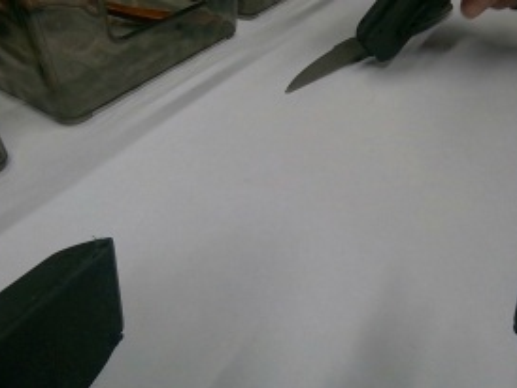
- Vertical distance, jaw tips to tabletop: 1.8 inches.
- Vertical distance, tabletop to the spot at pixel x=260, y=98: 0.0 inches.
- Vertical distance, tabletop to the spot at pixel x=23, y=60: 1.2 inches.
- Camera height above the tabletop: 5.4 inches.
